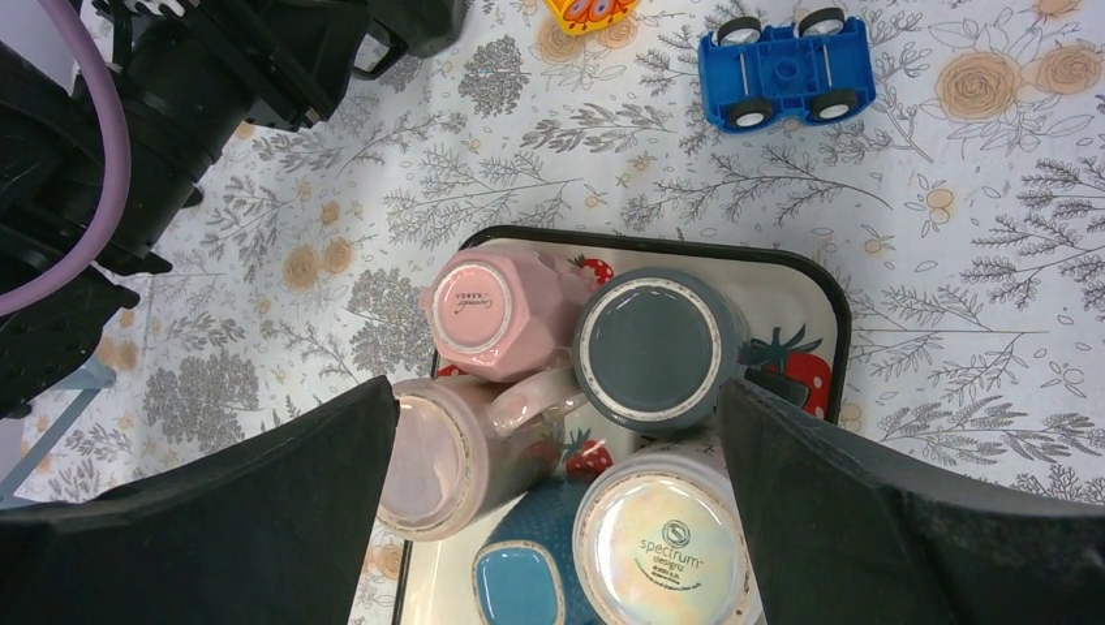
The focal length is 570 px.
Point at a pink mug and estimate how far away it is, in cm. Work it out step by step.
Pixel: (504, 298)
Edges: (432, 285), (571, 337)
Size in the image = sqrt((571 - 432)**2 + (337 - 285)**2) = 148 px
Real size ~ 7.9 cm
Distance = focal length * real size / size in the image = 570 * 7.9 / 148 = 30.4 cm
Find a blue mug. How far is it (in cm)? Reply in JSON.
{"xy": [523, 567], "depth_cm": 27.7}
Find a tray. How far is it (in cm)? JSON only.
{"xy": [789, 296], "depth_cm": 33.4}
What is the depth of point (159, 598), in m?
0.062
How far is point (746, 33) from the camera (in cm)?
32.4
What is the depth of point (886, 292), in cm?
32.2
